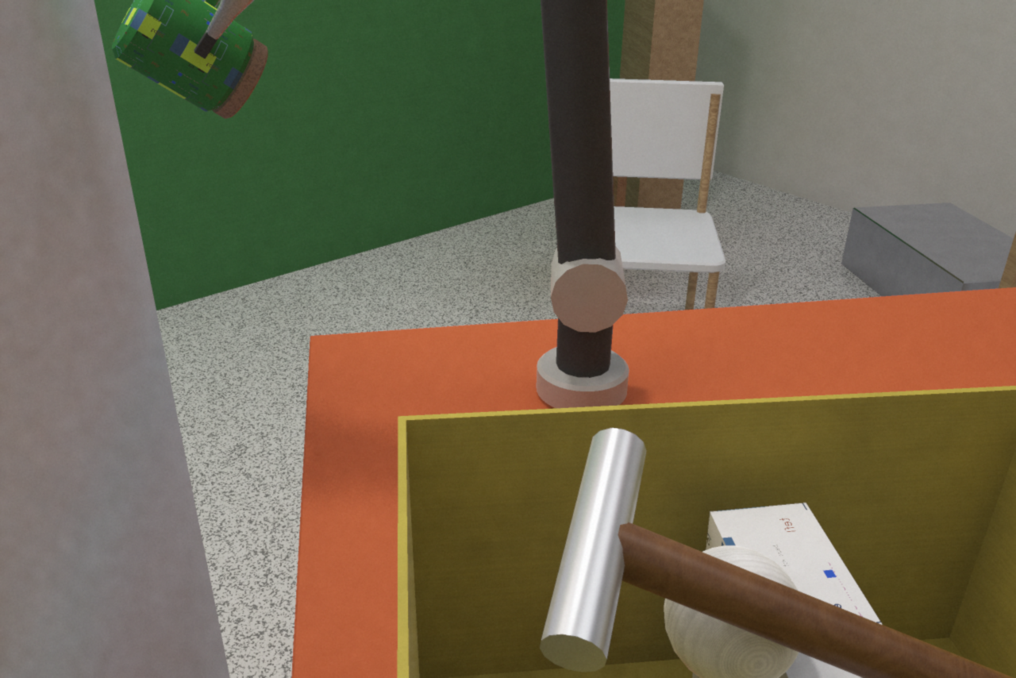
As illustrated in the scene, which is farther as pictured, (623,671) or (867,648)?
(623,671)

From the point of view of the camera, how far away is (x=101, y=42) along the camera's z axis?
875 mm

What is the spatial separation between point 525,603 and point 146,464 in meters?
0.523

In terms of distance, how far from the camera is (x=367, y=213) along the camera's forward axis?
3.525 metres

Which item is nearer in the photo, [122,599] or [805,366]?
[122,599]

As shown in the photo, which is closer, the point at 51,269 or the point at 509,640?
the point at 509,640

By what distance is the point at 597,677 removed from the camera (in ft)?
2.028

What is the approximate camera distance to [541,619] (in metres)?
0.600

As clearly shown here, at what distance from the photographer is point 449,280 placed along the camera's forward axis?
3.349 metres

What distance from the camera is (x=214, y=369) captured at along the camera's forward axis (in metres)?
2.751

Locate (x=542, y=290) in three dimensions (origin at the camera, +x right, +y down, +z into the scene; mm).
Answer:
(129, -182, 3284)

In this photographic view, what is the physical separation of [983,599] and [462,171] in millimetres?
3311

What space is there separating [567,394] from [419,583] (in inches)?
14.41

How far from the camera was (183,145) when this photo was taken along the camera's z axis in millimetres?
2943

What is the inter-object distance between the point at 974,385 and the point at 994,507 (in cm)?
43.0

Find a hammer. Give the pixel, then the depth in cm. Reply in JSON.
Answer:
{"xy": [702, 587], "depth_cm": 37.5}

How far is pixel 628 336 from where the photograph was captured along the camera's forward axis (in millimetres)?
1067

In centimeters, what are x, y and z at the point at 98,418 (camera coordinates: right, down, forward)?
(-36.3, 7.1, 78.1)
